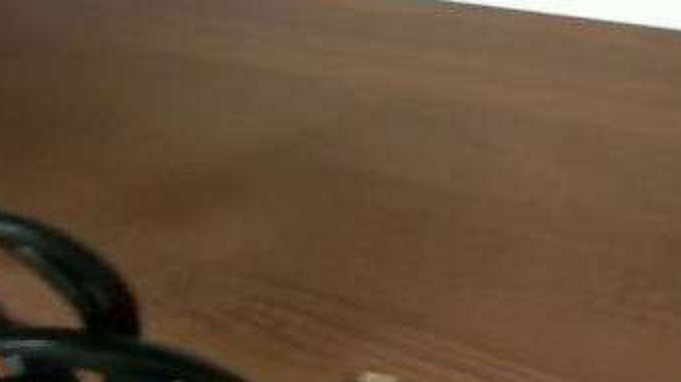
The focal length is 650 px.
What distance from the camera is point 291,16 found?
28.77 inches

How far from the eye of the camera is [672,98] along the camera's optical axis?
541 millimetres

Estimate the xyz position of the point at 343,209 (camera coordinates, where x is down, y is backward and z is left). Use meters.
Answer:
(0.015, -0.535, -0.004)

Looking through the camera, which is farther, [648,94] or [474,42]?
[474,42]

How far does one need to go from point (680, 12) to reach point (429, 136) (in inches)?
11.08

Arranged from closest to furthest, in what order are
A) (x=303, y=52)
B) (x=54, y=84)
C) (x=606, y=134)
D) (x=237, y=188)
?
(x=606, y=134) < (x=237, y=188) < (x=303, y=52) < (x=54, y=84)

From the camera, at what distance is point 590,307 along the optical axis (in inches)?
16.99

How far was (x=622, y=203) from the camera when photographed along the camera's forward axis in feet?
1.577

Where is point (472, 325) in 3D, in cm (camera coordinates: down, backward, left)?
(9.4, -44.4, -9.3)

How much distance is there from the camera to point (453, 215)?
1.669 ft

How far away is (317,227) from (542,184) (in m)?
0.186

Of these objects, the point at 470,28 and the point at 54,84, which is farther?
the point at 54,84

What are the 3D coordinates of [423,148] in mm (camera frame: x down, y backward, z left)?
(-37, -562, -74)

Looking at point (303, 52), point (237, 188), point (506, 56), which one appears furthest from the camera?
point (303, 52)

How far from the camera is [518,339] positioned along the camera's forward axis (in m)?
0.430

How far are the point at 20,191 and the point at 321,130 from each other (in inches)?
10.73

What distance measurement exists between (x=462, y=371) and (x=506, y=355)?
0.031m

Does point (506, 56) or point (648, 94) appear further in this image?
point (506, 56)

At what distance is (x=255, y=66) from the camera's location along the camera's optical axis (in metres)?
0.682

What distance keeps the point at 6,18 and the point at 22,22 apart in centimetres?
2.8

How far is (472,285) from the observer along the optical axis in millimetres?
464

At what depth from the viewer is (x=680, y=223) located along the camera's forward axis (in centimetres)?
45.7

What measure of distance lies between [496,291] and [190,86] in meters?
0.389
